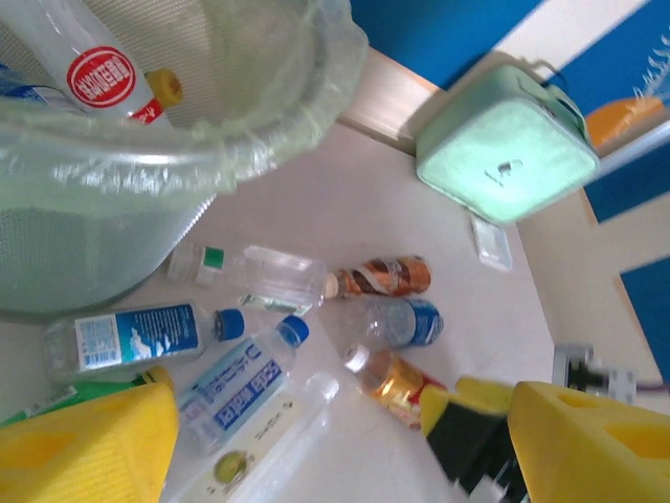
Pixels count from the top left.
- Estimate how far from the lens the blue-labelled bottle near (137, 335) is.
- About 33.3 cm
- Tell me how far into the scene the surface at (30, 464) sits, measured from the camera.
- About 6.3 cm
- is the surface at (518, 256) behind the surface at (146, 78) depth-wise
- Yes
- Find which of the surface at (392, 132) and the surface at (85, 392) lies farther from the camera.
- The surface at (392, 132)
- farther from camera: the surface at (23, 199) or the surface at (607, 335)?
- The surface at (607, 335)
- What is the direct line distance between the blue-labelled bottle near (137, 335) and the surface at (518, 256)?
- About 75.6 cm
- Report the point-to-point distance between the surface at (146, 78) and the surface at (85, 392).
- About 25.2 cm
